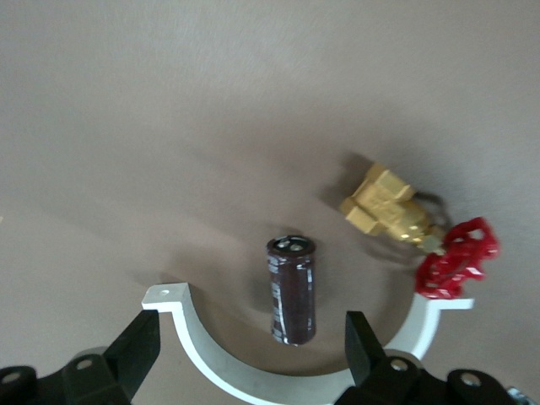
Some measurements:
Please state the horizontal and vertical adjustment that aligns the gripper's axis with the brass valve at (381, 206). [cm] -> right 6.9 centimeters and up 6.1 centimeters
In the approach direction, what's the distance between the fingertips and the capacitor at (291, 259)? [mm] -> 24 millimeters
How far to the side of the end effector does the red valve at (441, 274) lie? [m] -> right 0.097 meters
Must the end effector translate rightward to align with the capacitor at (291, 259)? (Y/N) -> Y
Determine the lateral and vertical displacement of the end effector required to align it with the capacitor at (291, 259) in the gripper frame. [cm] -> right 2.1 centimeters and up 3.0 centimeters
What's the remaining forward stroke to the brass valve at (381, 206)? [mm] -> 16 millimeters
